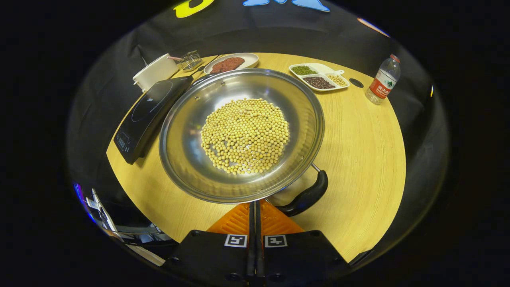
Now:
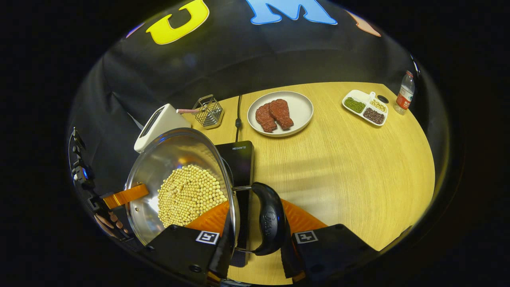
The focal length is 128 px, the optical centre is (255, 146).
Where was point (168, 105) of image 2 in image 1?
[166, 55]
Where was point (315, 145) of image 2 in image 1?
hidden
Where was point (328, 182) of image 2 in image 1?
hidden
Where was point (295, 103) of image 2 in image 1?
[249, 63]
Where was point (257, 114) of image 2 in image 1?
[215, 66]
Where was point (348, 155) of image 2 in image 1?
hidden
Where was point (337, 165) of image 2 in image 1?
hidden
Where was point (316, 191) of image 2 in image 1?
hidden
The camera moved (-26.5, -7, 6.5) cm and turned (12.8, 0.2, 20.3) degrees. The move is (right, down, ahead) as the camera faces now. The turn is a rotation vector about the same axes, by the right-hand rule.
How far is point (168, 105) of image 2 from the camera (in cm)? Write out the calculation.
In image 1: (166, 55)
Lens distortion: too large to triangulate
Depth by eye ≈ 37.3 cm
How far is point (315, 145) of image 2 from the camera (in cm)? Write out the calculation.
In image 1: hidden, so can't triangulate
Depth by eye ≈ 30.0 cm
